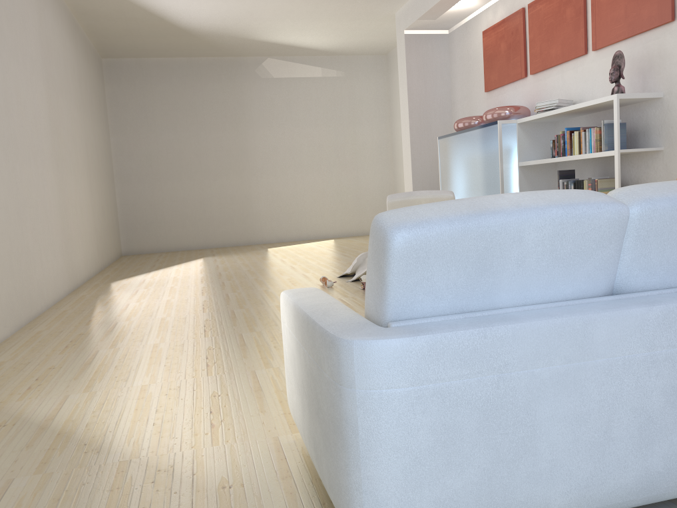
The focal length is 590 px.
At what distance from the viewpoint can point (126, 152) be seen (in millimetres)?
10861

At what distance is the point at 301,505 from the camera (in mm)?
1700

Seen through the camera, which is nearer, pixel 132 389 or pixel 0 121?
pixel 132 389

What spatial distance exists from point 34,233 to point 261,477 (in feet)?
14.0

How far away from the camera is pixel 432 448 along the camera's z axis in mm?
1301

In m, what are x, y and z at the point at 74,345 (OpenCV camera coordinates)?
(-1.76, 0.61, 3.93)

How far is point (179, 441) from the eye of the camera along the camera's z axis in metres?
2.21

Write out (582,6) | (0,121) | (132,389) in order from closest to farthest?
(132,389) < (0,121) < (582,6)

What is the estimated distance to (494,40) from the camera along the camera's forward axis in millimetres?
7578

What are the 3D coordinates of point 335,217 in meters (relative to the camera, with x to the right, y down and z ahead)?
(-0.07, -0.74, 11.88)

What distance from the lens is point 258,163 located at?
11.4 m

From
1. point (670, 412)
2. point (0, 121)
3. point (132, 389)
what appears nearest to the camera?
point (670, 412)

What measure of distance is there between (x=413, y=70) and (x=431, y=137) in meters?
1.03

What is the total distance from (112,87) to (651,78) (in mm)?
8935

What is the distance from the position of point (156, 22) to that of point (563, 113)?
6.11 m

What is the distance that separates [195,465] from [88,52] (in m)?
8.77

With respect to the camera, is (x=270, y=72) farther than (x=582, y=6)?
Yes

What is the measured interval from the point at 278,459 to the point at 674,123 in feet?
15.0

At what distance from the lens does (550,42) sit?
6437 millimetres

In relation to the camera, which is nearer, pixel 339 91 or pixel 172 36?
pixel 172 36

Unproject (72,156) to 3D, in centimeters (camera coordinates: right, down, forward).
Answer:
(-326, -119, 723)

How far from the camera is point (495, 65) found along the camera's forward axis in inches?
300

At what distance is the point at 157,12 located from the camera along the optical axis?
8289 mm
